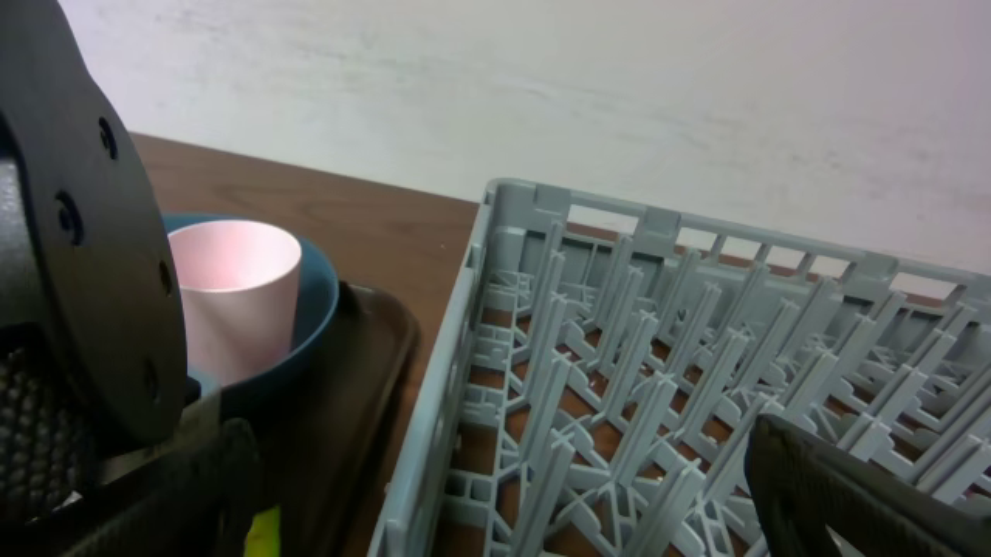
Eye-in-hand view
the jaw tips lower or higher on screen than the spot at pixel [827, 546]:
higher
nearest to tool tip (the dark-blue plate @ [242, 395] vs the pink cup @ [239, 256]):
the dark-blue plate
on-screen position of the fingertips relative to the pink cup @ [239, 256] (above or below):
below
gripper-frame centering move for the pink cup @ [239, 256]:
154 mm to the left, then 43 mm down
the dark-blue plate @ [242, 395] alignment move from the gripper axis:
127 mm to the left, then 89 mm down
